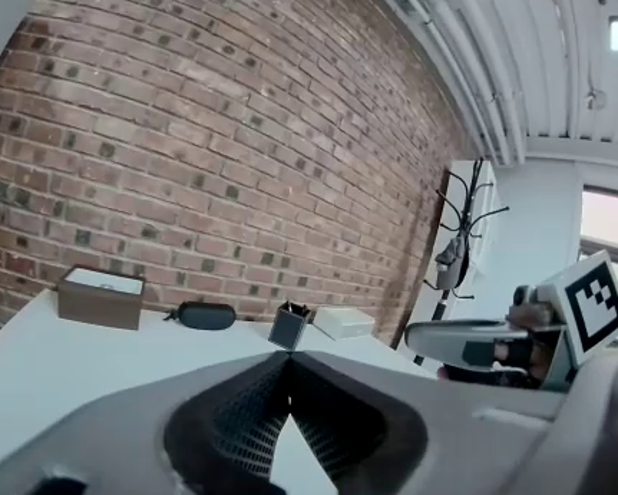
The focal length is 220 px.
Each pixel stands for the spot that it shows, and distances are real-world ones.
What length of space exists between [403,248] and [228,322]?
42.46 inches

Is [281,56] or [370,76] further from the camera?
[370,76]

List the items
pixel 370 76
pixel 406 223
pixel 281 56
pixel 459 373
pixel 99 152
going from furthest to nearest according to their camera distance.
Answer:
pixel 406 223 → pixel 370 76 → pixel 281 56 → pixel 99 152 → pixel 459 373

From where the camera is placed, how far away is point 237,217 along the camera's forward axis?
0.641 meters

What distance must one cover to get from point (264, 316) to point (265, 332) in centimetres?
9.6

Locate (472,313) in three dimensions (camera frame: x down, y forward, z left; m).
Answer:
(0.658, 1.890, -1.655)

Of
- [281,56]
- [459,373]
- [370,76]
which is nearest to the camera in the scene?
[459,373]

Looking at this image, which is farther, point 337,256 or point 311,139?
point 337,256

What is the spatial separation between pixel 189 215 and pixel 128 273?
240 millimetres

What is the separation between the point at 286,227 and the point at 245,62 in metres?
0.563

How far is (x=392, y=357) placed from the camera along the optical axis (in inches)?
30.45

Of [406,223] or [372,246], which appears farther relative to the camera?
[406,223]

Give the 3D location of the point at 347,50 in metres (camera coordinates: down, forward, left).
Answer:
(-0.844, 0.743, -0.184)

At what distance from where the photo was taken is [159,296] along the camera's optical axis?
542 millimetres

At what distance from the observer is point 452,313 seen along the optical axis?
120.9 cm

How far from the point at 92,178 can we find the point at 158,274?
0.317 m

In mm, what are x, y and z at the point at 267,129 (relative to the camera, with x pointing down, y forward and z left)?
(-378, 634, 128)

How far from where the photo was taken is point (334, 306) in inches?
39.36

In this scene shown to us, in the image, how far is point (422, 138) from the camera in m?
1.187

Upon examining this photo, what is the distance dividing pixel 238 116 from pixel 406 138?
93.1 centimetres

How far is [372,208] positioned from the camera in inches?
39.86

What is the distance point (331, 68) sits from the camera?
71.8 centimetres

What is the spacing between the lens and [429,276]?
1399 millimetres
